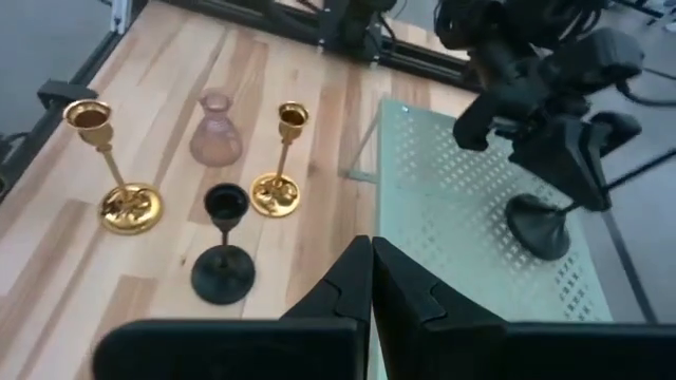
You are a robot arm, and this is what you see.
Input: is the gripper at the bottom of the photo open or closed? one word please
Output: closed
Input: What is the distance between the camera and pixel (492, 251) in centimeters?
Output: 32.2
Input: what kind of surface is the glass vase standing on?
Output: a light wooden tabletop
Input: Could you estimate how far pixel (556, 70) is from the camera in centimeters?
Output: 28.8
Input: Report the depth value at the matte black candle holder at (541, 224). (in centimeters)
Output: 34.4
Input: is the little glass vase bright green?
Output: no, the little glass vase is a pinkish purple.
Input: What distance separates the matte black candle holder at (541, 224) from pixel (556, 70) in centimeters?
Output: 14.8
